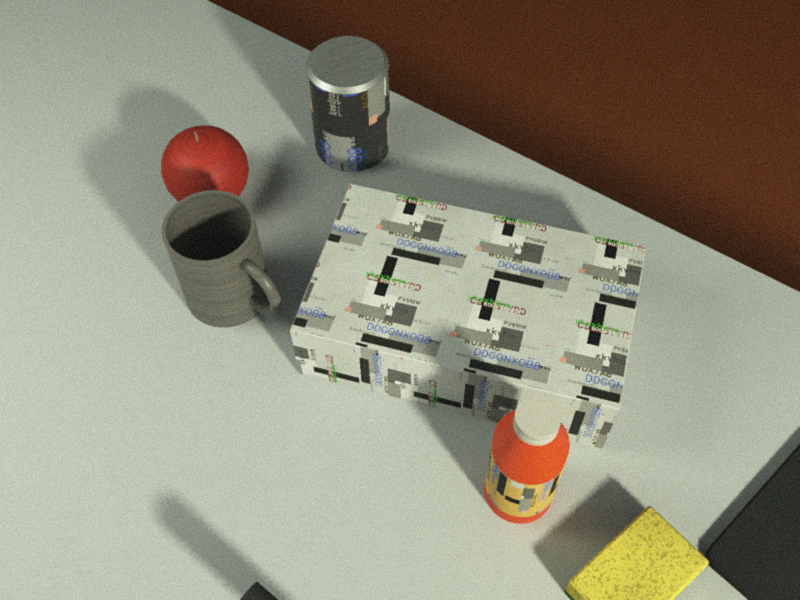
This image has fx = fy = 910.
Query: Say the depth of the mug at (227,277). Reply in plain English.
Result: Looks like 72.7 cm.
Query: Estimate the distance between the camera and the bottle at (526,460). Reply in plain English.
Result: Around 60.5 cm.
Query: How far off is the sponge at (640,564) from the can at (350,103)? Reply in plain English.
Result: Approximately 44.7 cm.
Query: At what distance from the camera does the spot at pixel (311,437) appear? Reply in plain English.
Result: 72.7 cm, roughly.
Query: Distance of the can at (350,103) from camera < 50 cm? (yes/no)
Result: no
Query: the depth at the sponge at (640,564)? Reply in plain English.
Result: Roughly 64.0 cm from the viewpoint.
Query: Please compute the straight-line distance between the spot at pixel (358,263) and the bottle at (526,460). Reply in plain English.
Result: My estimate is 22.2 cm.
